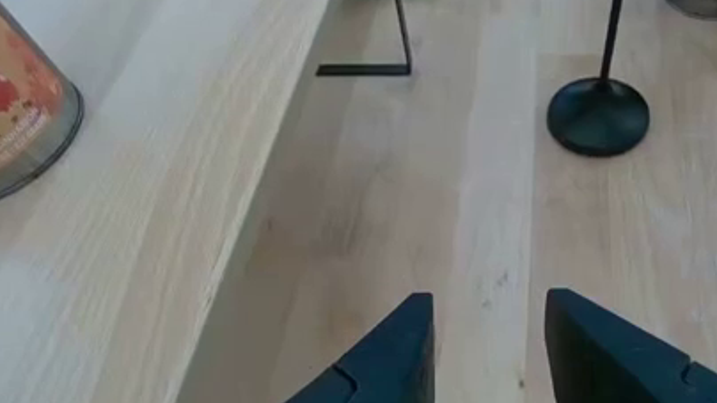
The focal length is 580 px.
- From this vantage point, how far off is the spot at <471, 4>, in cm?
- 49.0cm
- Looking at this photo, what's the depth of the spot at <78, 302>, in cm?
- 20.7cm
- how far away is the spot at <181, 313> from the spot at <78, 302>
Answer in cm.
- 3.9cm
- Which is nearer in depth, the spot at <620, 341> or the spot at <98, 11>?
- the spot at <620, 341>
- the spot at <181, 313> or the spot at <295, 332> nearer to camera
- the spot at <181, 313>
